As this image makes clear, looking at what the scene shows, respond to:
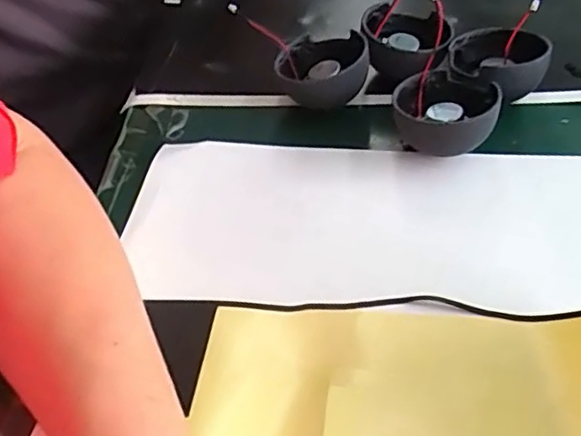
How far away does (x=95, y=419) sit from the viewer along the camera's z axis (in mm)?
219

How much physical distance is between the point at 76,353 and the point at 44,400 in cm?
3.3

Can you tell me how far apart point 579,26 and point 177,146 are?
33.3 centimetres

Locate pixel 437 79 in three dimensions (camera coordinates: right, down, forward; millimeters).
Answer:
(92, -86, 391)

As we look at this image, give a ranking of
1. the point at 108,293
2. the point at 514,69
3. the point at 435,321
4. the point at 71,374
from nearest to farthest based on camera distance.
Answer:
1. the point at 71,374
2. the point at 108,293
3. the point at 435,321
4. the point at 514,69

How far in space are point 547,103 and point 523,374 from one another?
0.22m

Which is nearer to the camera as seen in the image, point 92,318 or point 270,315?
point 92,318

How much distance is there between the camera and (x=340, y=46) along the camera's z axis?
426 mm

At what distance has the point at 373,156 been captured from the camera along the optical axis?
1.270 ft

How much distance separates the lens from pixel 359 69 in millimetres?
394

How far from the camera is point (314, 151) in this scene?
15.52 inches

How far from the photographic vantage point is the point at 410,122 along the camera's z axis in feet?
1.18

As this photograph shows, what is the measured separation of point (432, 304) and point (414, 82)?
0.484ft

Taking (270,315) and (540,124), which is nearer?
(270,315)

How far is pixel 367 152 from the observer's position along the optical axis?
388mm

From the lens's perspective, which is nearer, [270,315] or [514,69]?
[270,315]

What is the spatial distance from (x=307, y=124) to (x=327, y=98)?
0.073ft

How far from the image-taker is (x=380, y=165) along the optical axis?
38.3 centimetres

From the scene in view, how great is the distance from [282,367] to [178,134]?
19.1cm

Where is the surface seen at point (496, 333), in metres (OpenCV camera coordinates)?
(0.097, 0.054, 0.293)

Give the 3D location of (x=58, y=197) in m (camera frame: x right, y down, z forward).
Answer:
(-0.111, -0.010, 0.305)

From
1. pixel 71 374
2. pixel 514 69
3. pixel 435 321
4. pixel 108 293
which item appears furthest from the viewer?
pixel 514 69

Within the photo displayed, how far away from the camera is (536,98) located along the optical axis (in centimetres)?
41.9
